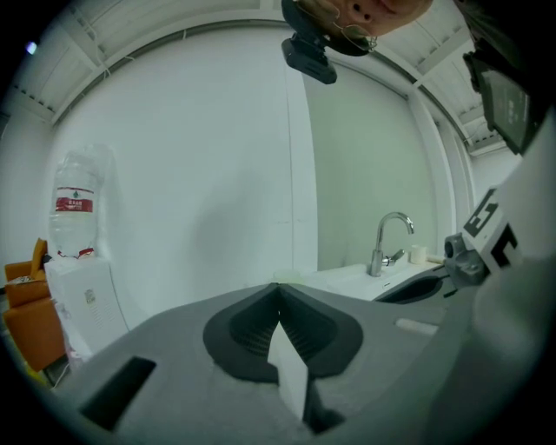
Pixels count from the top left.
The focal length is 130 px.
How far away from the viewer does the surface at (381, 195) sit (inches)? Answer: 31.3 inches
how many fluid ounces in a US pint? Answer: 16 US fl oz
what is distance of the faucet at (376, 262) to the camera
Answer in inches. Answer: 17.7 inches
Which lies at the greater depth: the surface at (387, 277) or the surface at (358, 235)? Answer: the surface at (358, 235)
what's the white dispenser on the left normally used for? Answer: It's for dispensing drinking water.
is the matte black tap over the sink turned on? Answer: The tap is shiny chrome, not matte black, and no water is visible.
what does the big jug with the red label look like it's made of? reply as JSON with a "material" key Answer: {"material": "clear plastic"}
